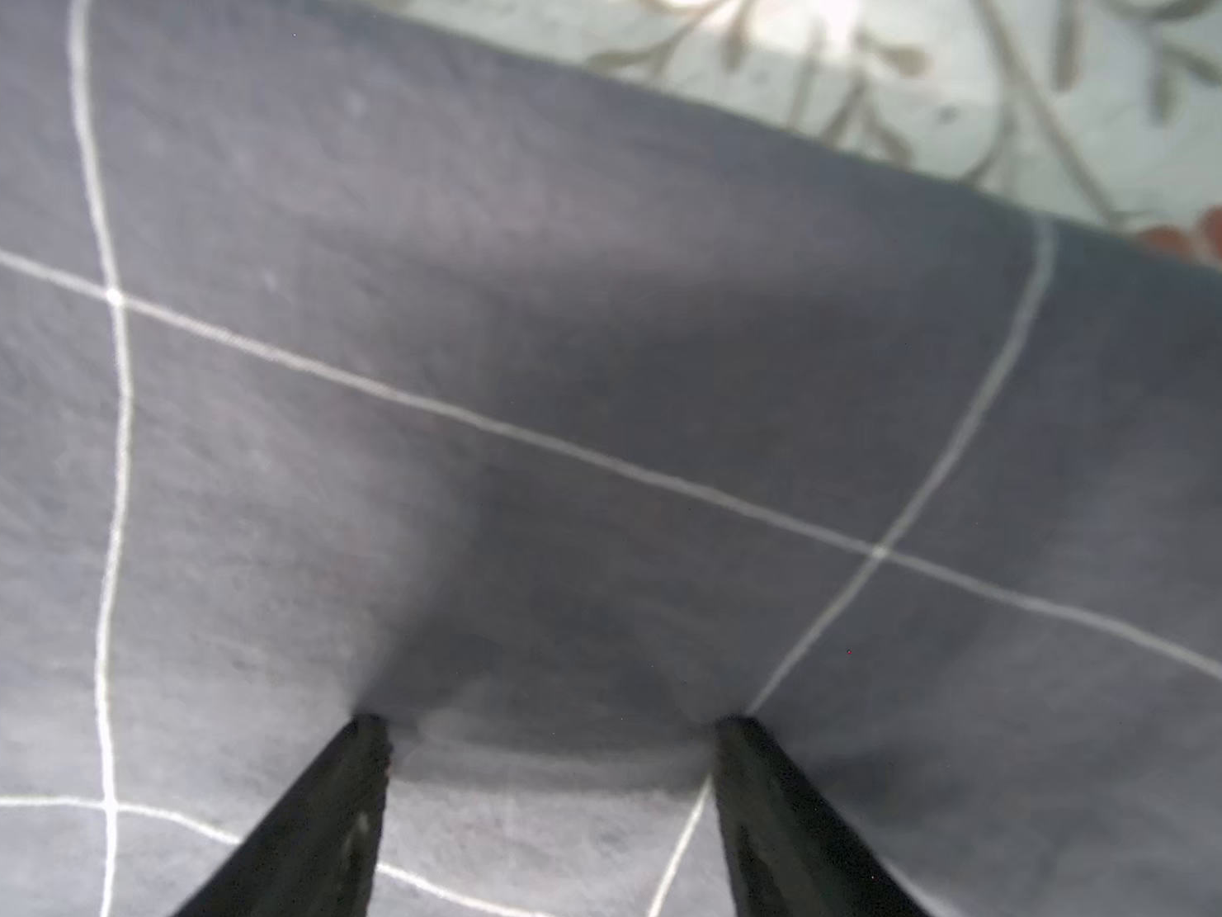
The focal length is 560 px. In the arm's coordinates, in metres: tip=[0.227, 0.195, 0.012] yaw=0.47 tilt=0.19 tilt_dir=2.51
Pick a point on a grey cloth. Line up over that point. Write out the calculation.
Grey cloth: pixel (590, 382)
Going straight down, the gripper lands at: (568, 753)
Offset right in the image ≈ 0.002 m
Offset up in the image ≈ 0.062 m
Image right, in the arm's axes = (cos(yaw), sin(yaw)) = (cos(0.47), sin(0.47)) = (0.892, 0.453)
Image up, in the arm's axes = (-sin(yaw), cos(yaw)) = (-0.453, 0.892)
Move = offset right · image right + offset up · image up = 0.002 · (0.892, 0.453) + 0.062 · (-0.453, 0.892) = (-0.026, 0.056) m
New position = tip + move = (0.227, 0.195) + (-0.026, 0.056) = (0.201, 0.251) m
Distance to move = √((-0.026)² + 0.056²) = 0.062 m
Lined up before the move (within 0.02 m)? 0.062 ≥ 0.02, so no
